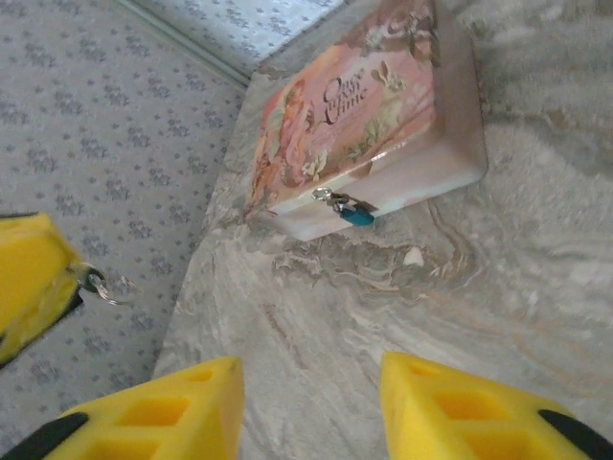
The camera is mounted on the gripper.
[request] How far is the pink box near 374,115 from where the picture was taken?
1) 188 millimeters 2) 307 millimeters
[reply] 2
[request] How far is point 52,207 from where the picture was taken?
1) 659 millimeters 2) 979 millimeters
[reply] 1
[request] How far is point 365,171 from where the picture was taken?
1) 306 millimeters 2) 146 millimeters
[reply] 1
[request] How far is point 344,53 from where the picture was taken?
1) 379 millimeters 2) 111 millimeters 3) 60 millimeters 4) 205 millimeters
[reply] 1
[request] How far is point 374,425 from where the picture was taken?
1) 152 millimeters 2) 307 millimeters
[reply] 2
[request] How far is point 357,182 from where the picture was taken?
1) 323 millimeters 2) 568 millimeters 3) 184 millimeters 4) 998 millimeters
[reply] 1
